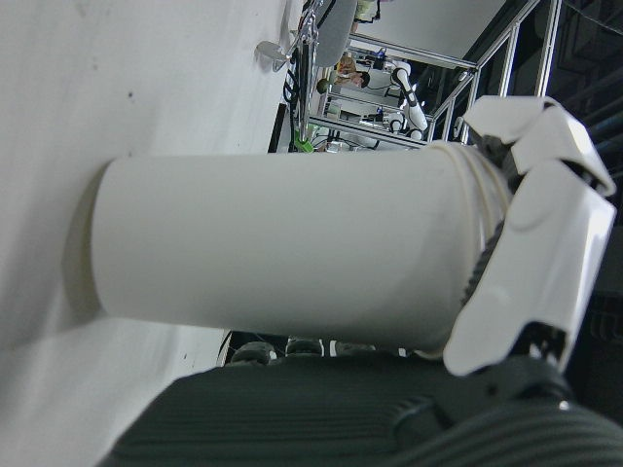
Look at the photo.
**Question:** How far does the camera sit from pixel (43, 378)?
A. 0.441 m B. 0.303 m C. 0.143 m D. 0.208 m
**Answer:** C. 0.143 m

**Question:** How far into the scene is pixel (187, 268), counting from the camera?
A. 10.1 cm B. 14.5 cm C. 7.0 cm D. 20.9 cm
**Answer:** B. 14.5 cm

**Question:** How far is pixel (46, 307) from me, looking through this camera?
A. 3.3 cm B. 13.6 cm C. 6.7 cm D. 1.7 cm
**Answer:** B. 13.6 cm

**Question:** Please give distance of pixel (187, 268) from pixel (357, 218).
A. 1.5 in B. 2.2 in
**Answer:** B. 2.2 in

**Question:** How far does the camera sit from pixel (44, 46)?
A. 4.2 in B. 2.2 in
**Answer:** A. 4.2 in

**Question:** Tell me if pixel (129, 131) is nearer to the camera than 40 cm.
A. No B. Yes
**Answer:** B. Yes

